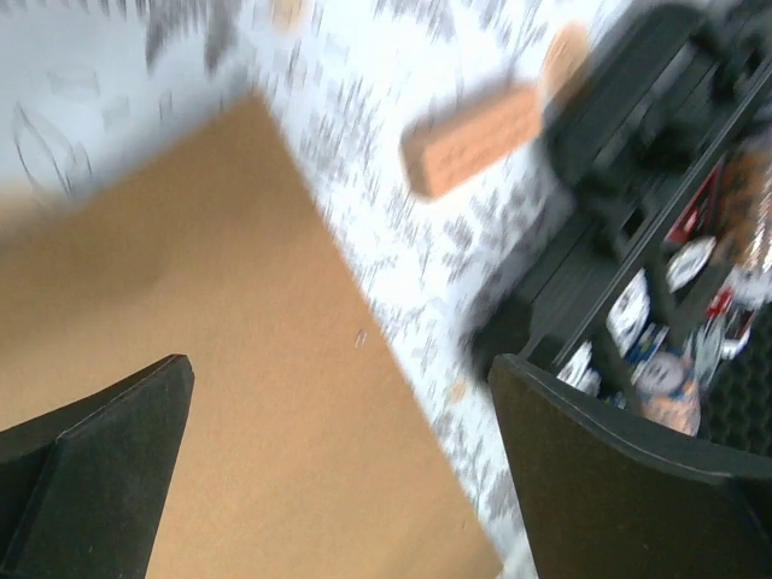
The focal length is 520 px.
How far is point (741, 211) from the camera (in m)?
0.29
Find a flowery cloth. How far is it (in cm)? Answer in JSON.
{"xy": [12, 99], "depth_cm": 13.8}
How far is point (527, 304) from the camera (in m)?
0.28
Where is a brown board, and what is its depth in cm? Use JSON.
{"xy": [193, 268], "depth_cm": 18.2}
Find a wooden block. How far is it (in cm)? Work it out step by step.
Pixel: (449, 151)
Endpoints: (462, 113), (488, 166)
Size in pixels = √((488 − 462)² + (166 − 113)²) = 59 px
Actual size ≈ 2.6 cm
Distance from the camera = focal length × actual size / size in pixels = 520 × 2.6 / 59 = 22.9 cm
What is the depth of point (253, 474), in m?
0.23
